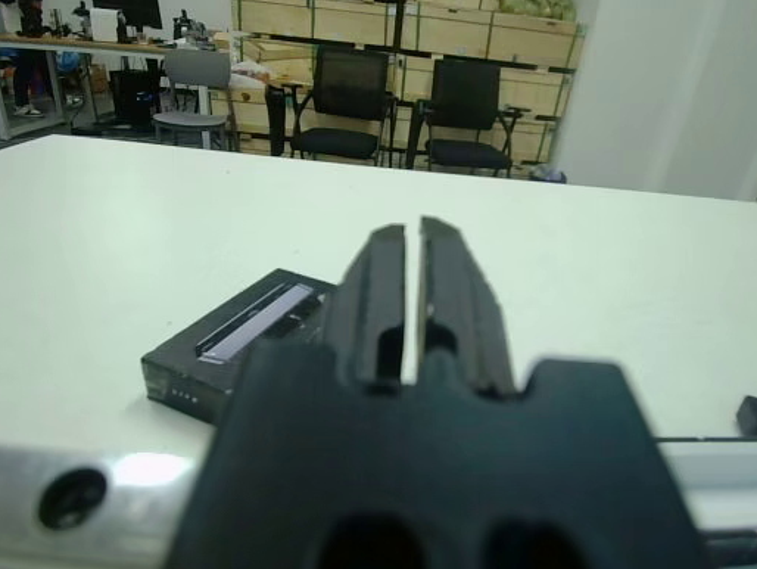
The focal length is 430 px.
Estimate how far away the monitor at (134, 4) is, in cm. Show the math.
Actual span ≈ 38.7 cm
Opposite edges: (93, 1), (158, 6)
Apparent span = √((158 - 93)² + (6 - 1)²) = 65 px
Depth = focal length × actual span / apparent span = 430 × 38.7 / 65 = 256.0 cm
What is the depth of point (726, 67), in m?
1.83
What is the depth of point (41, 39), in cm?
233.8
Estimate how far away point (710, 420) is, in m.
0.24
